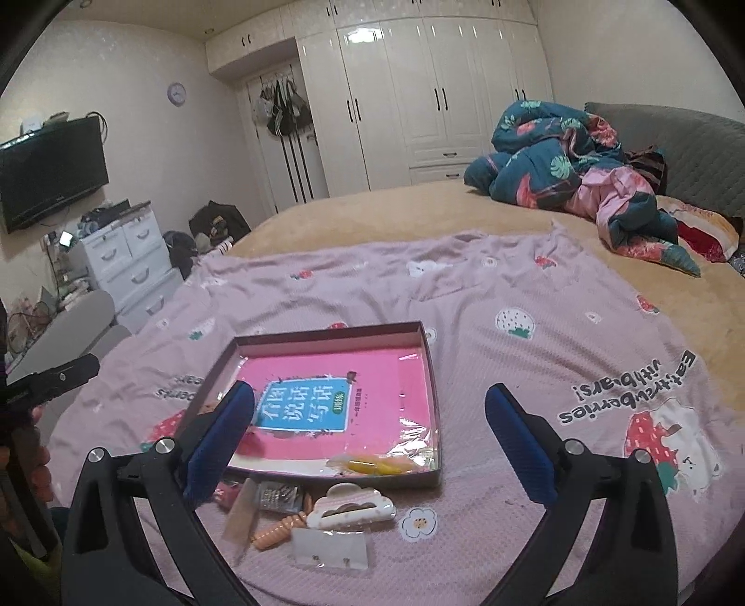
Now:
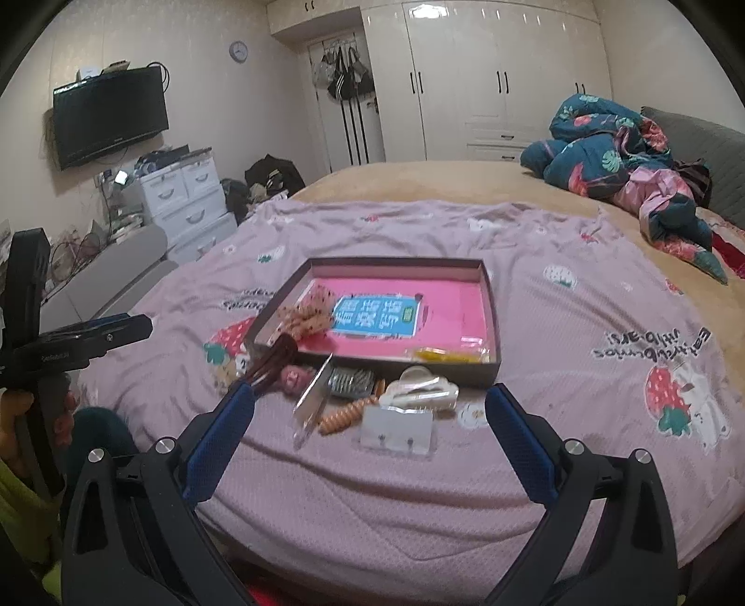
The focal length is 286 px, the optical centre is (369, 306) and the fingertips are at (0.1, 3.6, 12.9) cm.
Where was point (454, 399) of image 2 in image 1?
[389, 514]
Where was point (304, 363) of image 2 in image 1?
[231, 475]
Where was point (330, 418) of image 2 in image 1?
[262, 537]
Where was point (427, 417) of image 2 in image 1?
[359, 538]
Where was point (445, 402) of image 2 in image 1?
[379, 518]
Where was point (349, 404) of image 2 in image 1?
[279, 522]
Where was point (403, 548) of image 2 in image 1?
out of view
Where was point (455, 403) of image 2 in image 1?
[393, 513]
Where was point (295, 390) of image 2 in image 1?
[225, 504]
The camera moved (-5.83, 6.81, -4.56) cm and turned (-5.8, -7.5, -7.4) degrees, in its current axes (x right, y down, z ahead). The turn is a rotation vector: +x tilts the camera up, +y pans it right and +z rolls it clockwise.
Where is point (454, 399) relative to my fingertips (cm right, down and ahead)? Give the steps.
In image 1: (389, 514)
Lens distortion: too large to triangulate
Depth by eye ≈ 25.1 cm
Right of the camera ≈ 7.9 cm
Down from the camera ≈ 8.7 cm
From the fingertips = (right, down, depth) − fingertips = (7.9, 8.7, 25.1) − (0.1, 3.6, 12.9) = (7.8, 5.1, 12.2) cm
Would closing now pinch that exact spot? no
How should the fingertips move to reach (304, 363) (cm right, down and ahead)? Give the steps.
In image 1: (231, 475)
Lens distortion: too large to triangulate
Depth by eye ≈ 31.4 cm
Right of the camera ≈ -7.4 cm
Down from the camera ≈ 6.4 cm
From the fingertips = (right, down, depth) − fingertips = (-7.4, 6.4, 31.4) − (0.1, 3.6, 12.9) = (-7.5, 2.8, 18.5) cm
Would closing now pinch that exact spot? no
